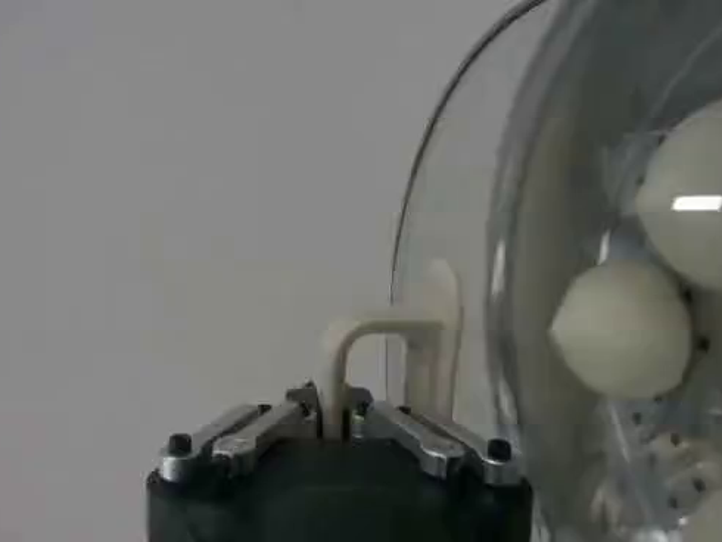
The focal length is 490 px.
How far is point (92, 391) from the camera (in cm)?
52.2
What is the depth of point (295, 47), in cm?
45.8
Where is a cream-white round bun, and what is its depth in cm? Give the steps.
Location: (621, 327)
Opposite edges: (595, 268), (650, 397)
Size in the image = √((650 − 595)² + (397 − 268)²) = 140 px
Actual size ≈ 6.8 cm
Distance = focal length × actual size ÷ size in the image = 490 × 6.8 ÷ 140 = 23.8 cm
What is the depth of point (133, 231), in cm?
49.0
